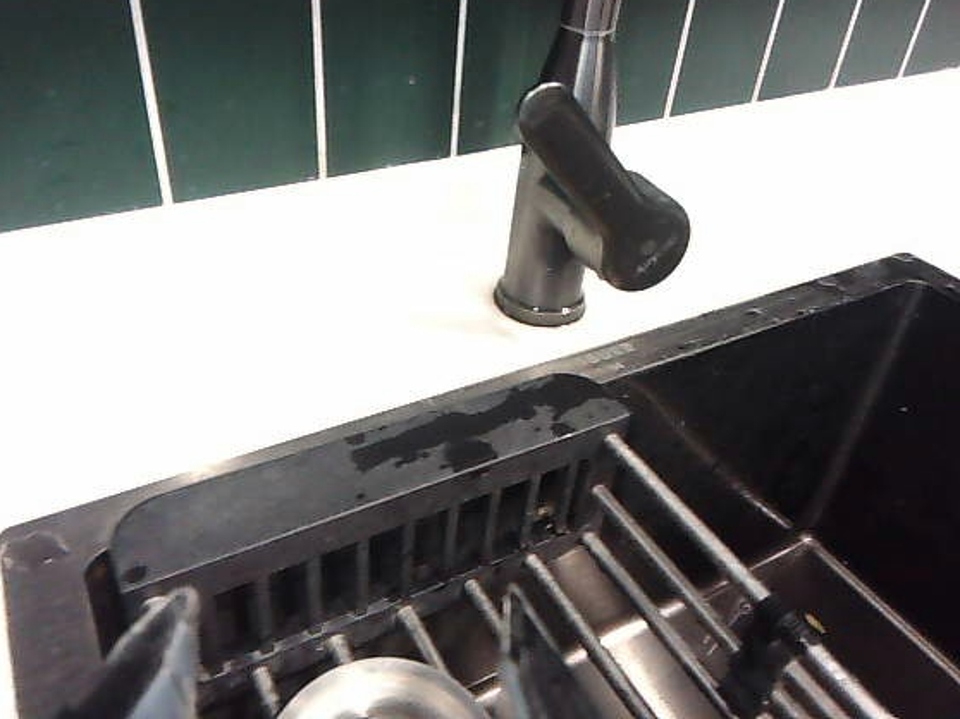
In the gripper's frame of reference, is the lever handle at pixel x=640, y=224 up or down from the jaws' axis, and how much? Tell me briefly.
Move 4.2 cm down.
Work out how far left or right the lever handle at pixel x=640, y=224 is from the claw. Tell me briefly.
Should be 9.3 cm right.
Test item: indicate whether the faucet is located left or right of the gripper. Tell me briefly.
For the faucet, it's right.
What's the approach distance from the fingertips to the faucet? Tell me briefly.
About 22.1 cm, forward only.
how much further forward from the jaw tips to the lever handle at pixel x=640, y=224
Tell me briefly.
Something like 22.3 cm.
